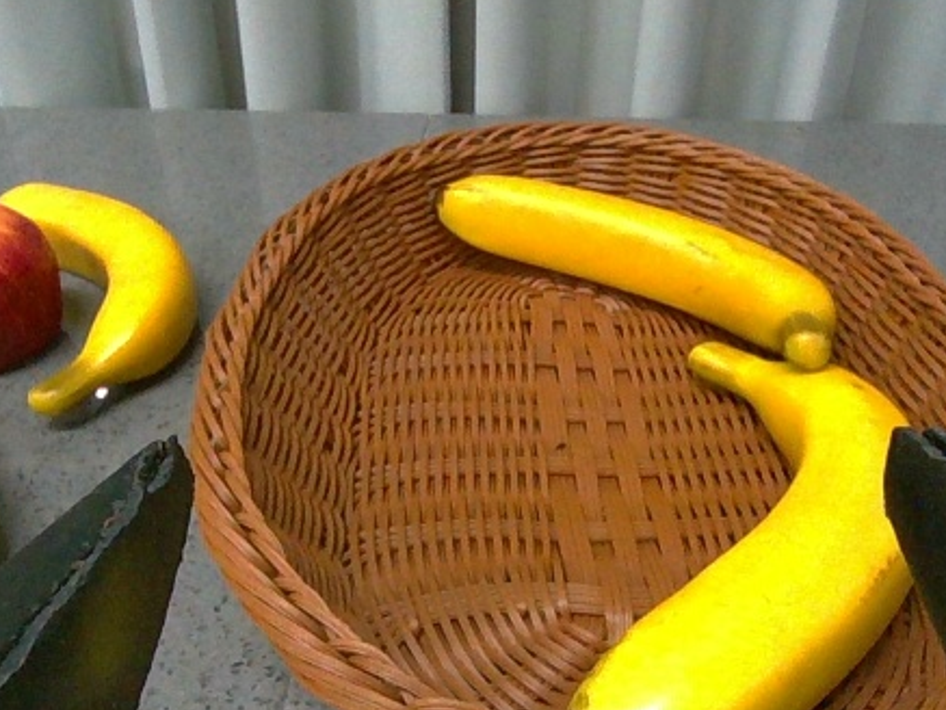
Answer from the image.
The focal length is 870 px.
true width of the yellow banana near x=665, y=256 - 1.5 inches
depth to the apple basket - 12.1 inches
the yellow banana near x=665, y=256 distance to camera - 14.3 inches
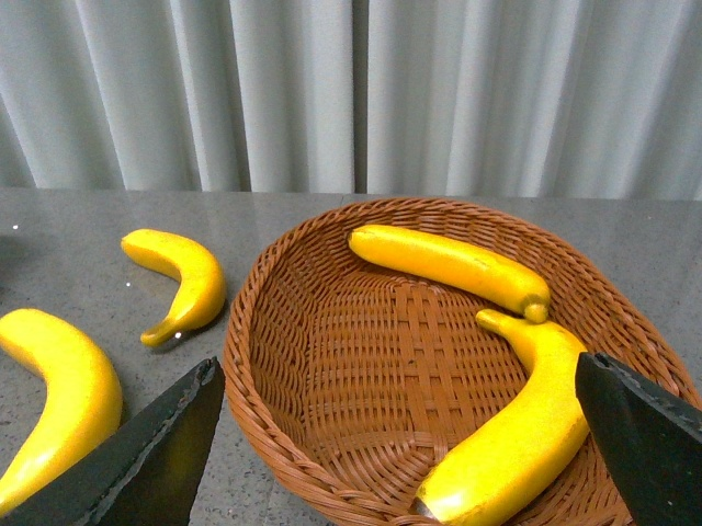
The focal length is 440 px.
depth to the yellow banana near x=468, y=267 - 14.2 inches
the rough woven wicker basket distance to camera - 12.1 inches
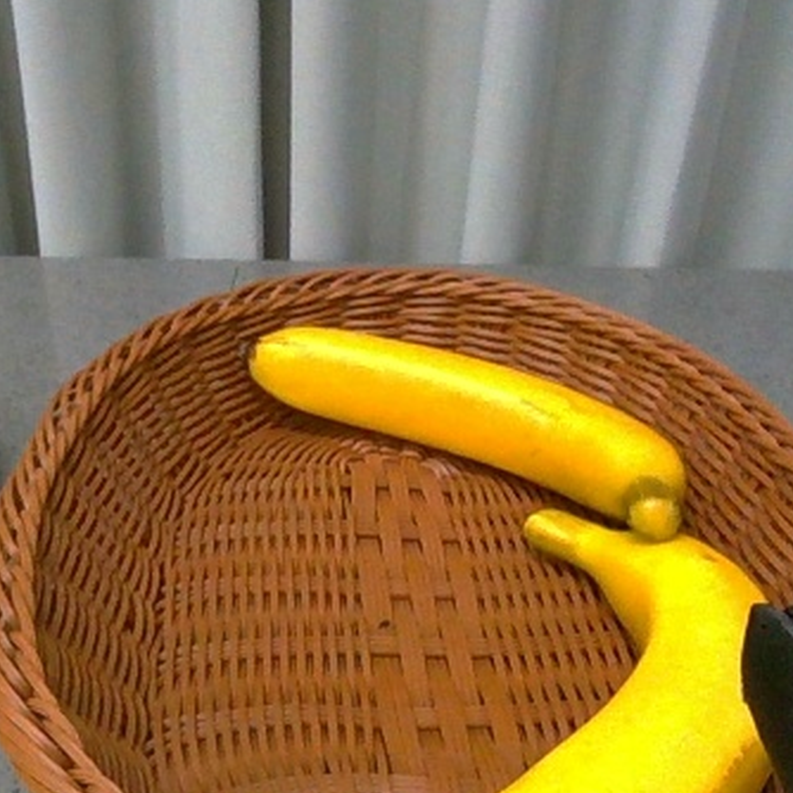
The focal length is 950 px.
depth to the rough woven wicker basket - 12.0 inches
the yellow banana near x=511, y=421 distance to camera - 14.2 inches
